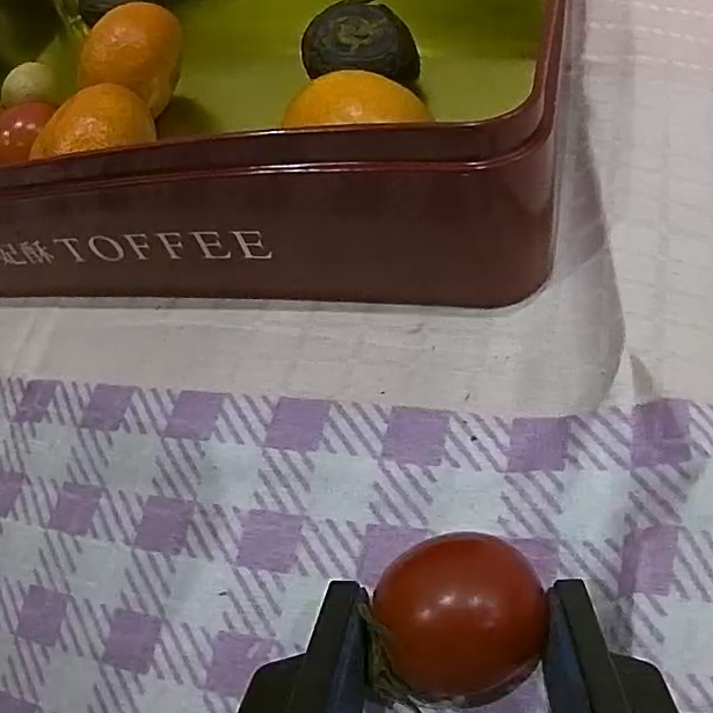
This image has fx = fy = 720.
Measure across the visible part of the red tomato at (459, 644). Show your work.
Actual size: about 2.9 cm
Edge pixels: (459, 533), (459, 706)
Size in pixels = 706 - 533 = 173 px
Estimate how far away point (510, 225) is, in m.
0.141
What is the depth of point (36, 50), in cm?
25.2
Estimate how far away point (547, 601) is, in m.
0.115
